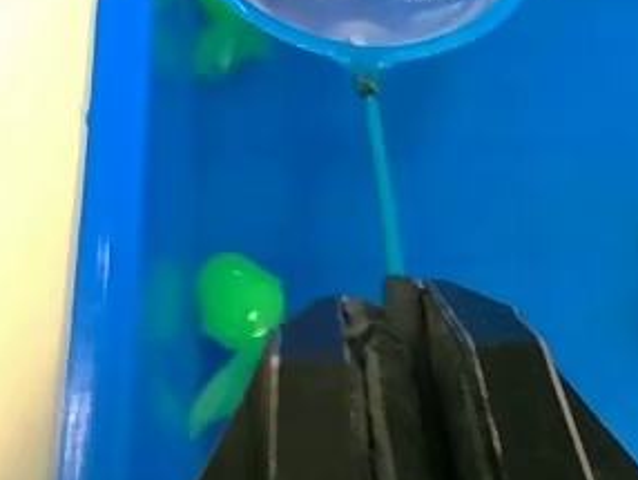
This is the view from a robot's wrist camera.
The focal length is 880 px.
- Where along the depth axis is the surface at <97, 443>, counting from the camera? A rough figure will do. Tell me briefly.
- It's roughly 5 inches from the lens.
- what is distance of the surface at <378, 423> to the camera
A rough figure will do. Tell me briefly.
- Close to 3 inches.
- Need depth of the surface at <288, 7> from the camera. A rough figure will do. Tell me briefly.
- Close to 7 inches.
- What is the depth value of the surface at <523, 266>? A rough figure will do. Tell me briefly.
- 8 inches or so.
